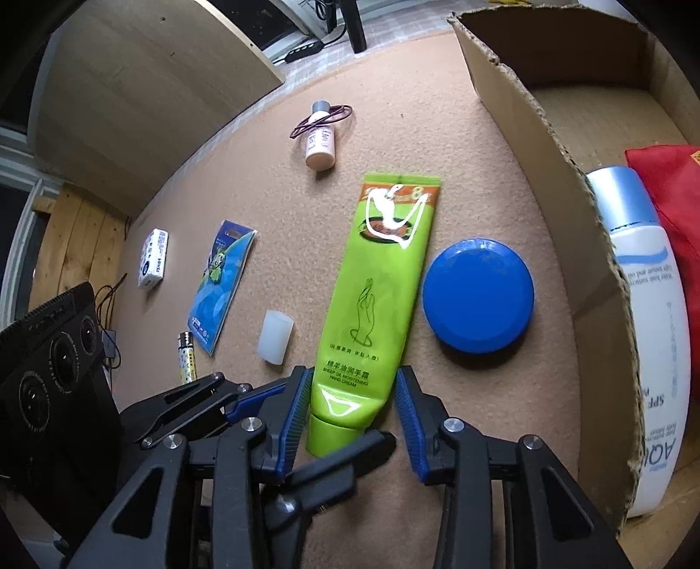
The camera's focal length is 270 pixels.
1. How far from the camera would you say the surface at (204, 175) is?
0.29 m.
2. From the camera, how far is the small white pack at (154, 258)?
0.29 m.
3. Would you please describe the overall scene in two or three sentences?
A black gripper with blue pads reaches over a tan, fabric-like surface, with a green tube of hand cream between its jaws. Around it are various small items, including a round blue object, a blue packet, a battery and a little bottle with a dark band around it. On the right is an open cardboard box holding a white bottle and something red.
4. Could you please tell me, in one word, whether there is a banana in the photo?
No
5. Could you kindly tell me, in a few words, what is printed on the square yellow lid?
The lid is round and blue, with no visible print.
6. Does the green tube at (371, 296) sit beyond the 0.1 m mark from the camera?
Yes.
